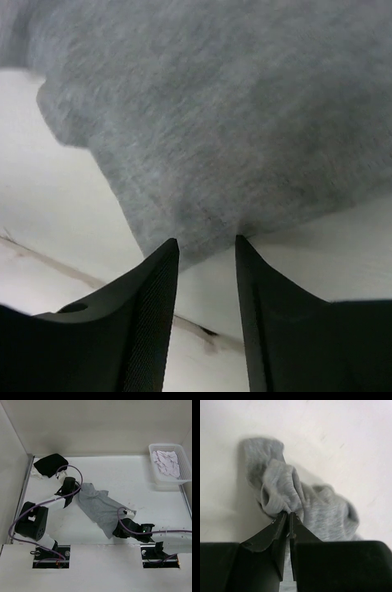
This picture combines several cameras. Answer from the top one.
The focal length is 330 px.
Operator: Tell me if the shirt at pixel [241, 109] is further right than the fingers.
Robot: yep
